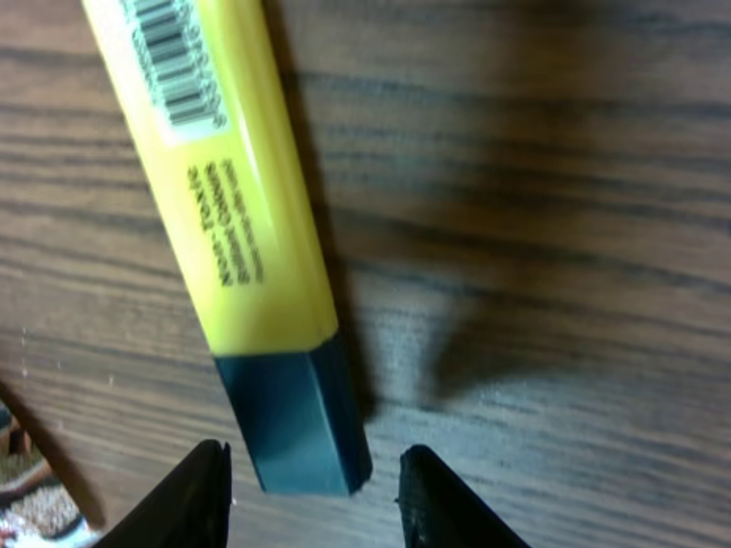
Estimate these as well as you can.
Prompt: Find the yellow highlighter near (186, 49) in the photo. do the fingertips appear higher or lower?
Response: lower

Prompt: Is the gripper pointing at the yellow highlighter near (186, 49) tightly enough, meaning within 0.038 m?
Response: no

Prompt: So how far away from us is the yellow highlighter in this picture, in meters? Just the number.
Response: 0.070

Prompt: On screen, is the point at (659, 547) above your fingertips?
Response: no

